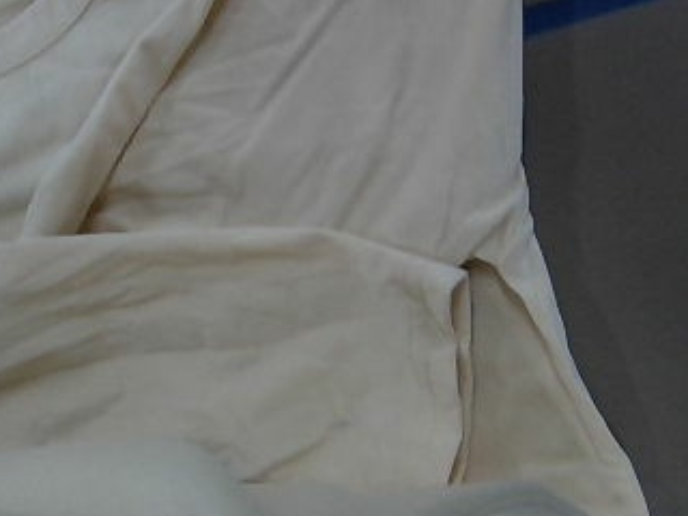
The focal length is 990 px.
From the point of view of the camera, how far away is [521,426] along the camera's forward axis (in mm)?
368

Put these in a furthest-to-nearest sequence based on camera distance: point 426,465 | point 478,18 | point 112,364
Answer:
1. point 112,364
2. point 426,465
3. point 478,18

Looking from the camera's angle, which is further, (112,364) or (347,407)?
(112,364)

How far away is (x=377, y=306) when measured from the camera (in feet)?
1.22

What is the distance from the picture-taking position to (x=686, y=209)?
33.7 centimetres

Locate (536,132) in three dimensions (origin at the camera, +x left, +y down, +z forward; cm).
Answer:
(-6.6, -4.4, 34.7)

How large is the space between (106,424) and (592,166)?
225 millimetres

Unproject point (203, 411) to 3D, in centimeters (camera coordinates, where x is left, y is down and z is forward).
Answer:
(5.7, 6.2, 40.5)

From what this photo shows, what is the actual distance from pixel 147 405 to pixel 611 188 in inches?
8.02

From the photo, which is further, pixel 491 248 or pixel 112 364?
pixel 112 364

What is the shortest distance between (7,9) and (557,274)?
241 millimetres

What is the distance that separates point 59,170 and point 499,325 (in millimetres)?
185

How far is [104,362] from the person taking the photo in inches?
16.37

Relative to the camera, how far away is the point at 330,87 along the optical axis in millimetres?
355

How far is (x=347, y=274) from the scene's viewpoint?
373mm

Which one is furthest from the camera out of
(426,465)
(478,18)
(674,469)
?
(426,465)

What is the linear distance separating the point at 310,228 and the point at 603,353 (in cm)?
11.2

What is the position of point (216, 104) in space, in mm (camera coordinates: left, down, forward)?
(49, -58, 373)

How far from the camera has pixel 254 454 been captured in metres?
0.40

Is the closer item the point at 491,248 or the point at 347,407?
the point at 491,248

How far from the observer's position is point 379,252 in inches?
14.44

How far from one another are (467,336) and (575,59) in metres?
0.10

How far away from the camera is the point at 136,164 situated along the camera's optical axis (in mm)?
389
